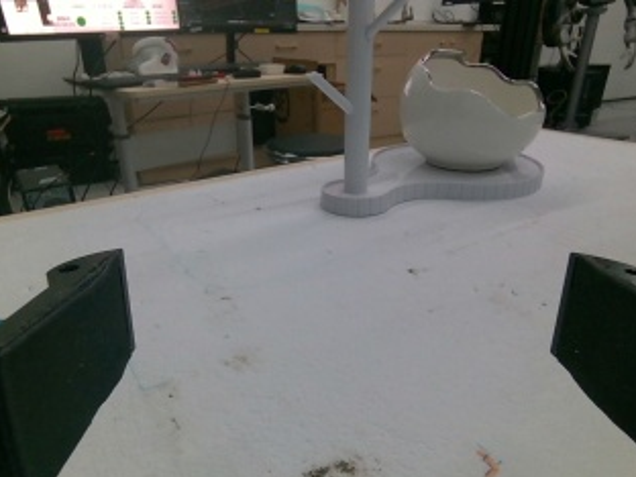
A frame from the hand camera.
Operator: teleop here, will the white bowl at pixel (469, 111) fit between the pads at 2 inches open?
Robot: no
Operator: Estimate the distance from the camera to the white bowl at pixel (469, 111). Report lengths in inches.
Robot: 14.8 inches
